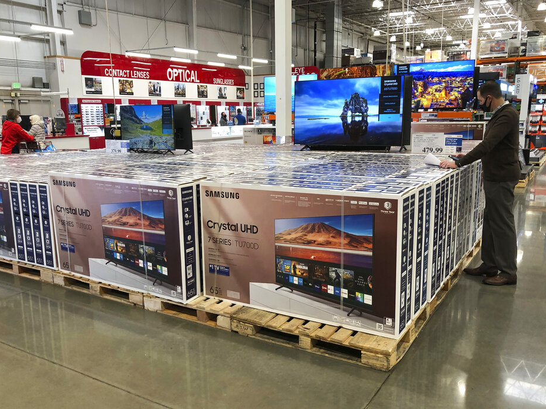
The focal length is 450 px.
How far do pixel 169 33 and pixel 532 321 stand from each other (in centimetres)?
2060

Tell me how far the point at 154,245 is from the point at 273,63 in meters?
24.4

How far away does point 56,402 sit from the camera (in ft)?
8.91

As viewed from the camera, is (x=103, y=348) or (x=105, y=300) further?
(x=105, y=300)

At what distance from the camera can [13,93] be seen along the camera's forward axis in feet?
51.7

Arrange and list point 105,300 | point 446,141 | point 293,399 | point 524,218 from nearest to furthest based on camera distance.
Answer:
1. point 293,399
2. point 105,300
3. point 446,141
4. point 524,218

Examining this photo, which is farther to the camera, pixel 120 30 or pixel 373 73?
pixel 120 30

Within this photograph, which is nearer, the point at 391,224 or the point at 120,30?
the point at 391,224

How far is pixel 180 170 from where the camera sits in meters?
4.43

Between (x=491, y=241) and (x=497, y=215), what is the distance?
337 mm

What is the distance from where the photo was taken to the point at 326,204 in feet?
10.3

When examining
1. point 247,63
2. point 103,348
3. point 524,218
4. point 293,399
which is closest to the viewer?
point 293,399

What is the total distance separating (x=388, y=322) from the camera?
3051 mm

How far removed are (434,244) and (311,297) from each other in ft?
3.74

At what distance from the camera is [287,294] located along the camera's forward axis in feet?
11.2

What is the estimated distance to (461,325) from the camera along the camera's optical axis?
143 inches

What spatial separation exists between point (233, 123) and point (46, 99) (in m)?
7.69

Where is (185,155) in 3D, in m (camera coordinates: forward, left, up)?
(6.13, 1.18, 0.66)

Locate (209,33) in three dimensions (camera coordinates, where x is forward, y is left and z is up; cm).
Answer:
(2293, 323, 866)

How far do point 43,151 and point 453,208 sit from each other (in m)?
7.42

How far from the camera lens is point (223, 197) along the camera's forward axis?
3596mm

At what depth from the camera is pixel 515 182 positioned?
4.28 meters

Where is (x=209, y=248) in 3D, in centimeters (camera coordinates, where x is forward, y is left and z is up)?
(373, 53, -37)
